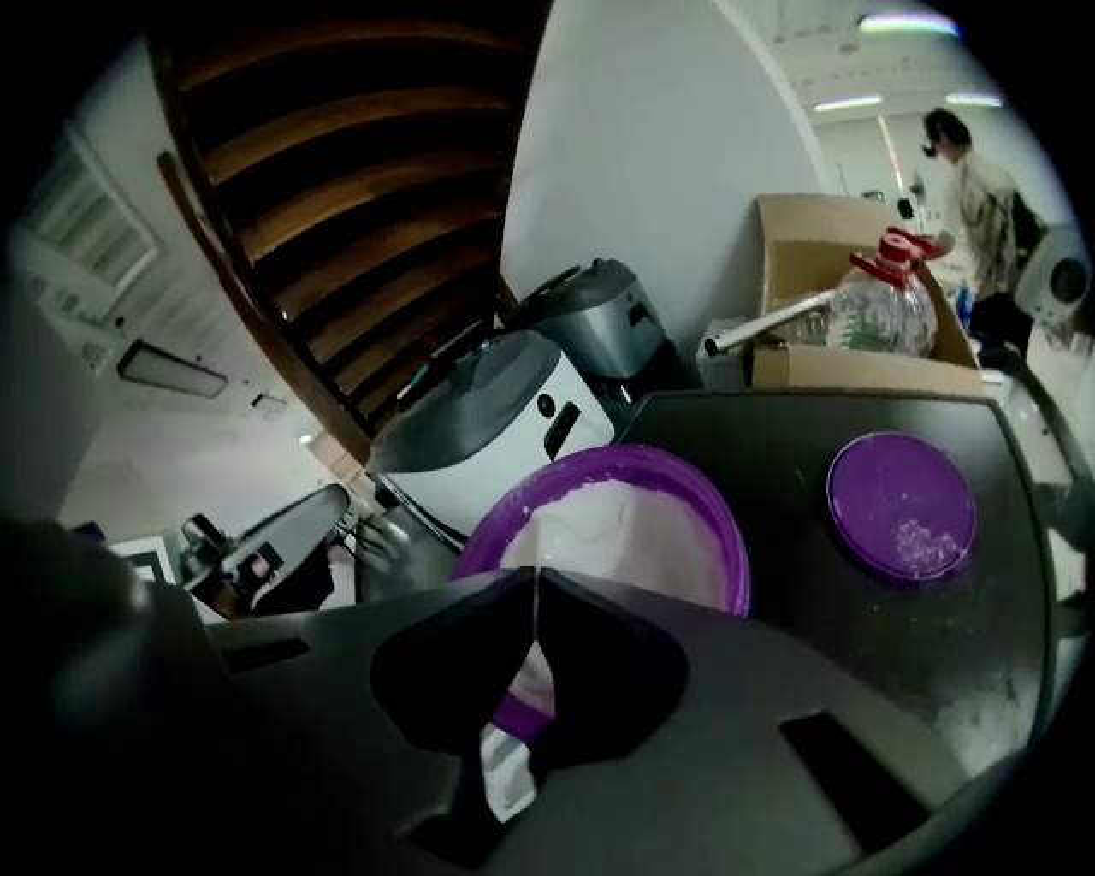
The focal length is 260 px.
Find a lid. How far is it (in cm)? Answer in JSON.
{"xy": [469, 409], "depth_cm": 44.4}
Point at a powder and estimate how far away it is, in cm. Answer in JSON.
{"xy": [640, 519], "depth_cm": 15.5}
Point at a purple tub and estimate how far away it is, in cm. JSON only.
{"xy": [644, 466], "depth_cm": 15.9}
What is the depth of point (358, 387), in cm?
124.2
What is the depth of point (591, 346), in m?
0.891
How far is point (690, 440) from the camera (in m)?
0.348
